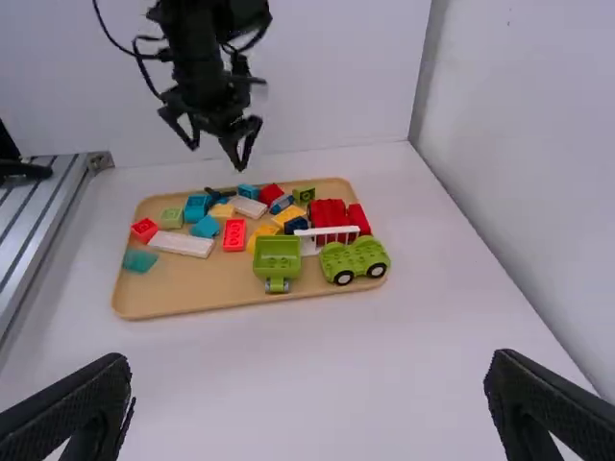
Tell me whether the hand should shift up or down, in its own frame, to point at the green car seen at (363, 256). down
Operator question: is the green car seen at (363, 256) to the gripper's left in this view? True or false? false
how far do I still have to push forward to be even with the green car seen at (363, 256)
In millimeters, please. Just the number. 395
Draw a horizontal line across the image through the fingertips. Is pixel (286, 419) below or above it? below
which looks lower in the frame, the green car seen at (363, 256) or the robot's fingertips the robot's fingertips
